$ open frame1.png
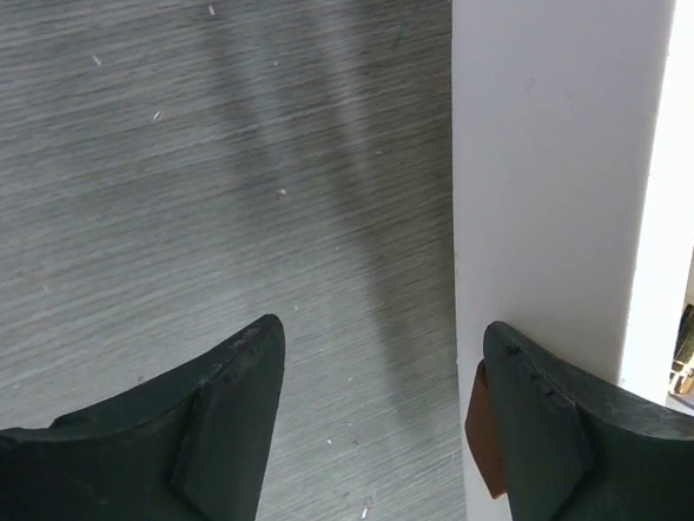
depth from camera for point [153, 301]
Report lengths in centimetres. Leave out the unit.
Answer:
21.3
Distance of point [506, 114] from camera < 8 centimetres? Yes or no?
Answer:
No
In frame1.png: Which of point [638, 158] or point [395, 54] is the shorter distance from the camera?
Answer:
point [638, 158]
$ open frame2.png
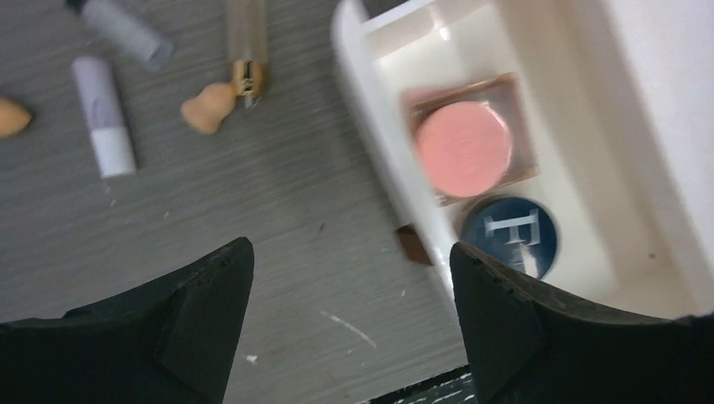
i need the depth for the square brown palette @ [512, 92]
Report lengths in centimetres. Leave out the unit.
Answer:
22.3
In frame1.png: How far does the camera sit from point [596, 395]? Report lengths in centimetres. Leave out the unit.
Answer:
8.4
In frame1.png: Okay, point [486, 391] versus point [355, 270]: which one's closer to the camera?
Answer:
point [486, 391]
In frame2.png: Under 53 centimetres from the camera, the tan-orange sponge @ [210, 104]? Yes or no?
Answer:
Yes
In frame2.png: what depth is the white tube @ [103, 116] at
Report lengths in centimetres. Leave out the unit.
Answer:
34.6
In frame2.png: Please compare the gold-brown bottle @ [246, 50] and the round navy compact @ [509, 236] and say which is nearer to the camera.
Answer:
round navy compact
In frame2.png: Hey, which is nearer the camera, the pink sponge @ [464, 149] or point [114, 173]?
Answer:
pink sponge @ [464, 149]
